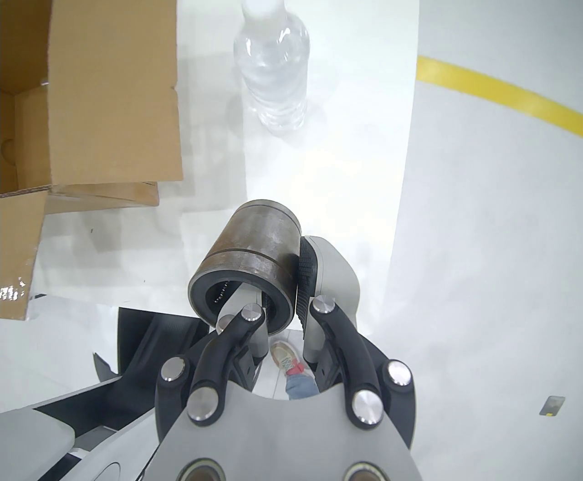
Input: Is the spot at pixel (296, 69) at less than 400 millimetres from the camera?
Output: yep
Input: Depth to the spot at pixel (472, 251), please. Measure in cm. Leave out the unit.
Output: 88.8
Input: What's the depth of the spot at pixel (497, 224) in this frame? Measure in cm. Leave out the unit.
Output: 88.4
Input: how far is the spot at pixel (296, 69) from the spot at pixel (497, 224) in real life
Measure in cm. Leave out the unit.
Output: 111.5
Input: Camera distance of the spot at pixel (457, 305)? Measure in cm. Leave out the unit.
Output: 89.7
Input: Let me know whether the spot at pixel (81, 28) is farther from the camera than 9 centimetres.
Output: yep
